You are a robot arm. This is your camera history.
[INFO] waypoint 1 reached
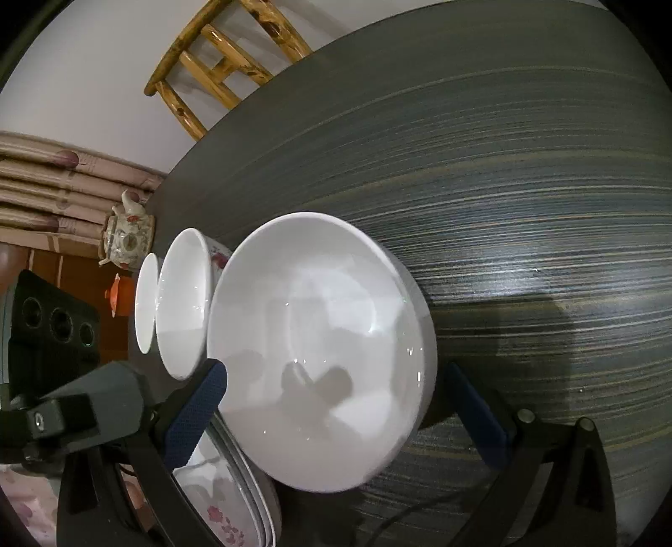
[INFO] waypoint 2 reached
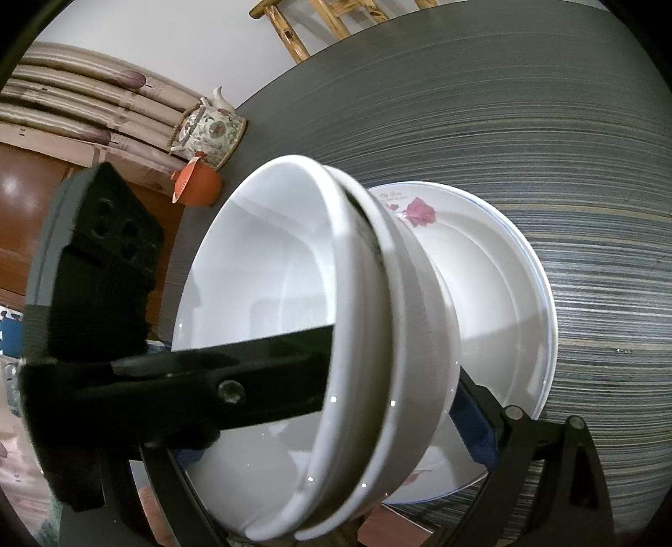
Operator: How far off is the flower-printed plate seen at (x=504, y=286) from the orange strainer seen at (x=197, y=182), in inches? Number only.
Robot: 16.9
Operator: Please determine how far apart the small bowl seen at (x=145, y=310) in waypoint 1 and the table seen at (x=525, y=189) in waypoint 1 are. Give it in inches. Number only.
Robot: 15.4
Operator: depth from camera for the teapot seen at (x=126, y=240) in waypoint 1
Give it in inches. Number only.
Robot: 15.7
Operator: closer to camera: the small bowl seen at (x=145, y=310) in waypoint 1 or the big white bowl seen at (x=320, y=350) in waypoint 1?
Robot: big white bowl
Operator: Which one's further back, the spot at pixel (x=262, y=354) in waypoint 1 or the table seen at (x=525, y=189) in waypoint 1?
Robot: spot at pixel (x=262, y=354) in waypoint 1
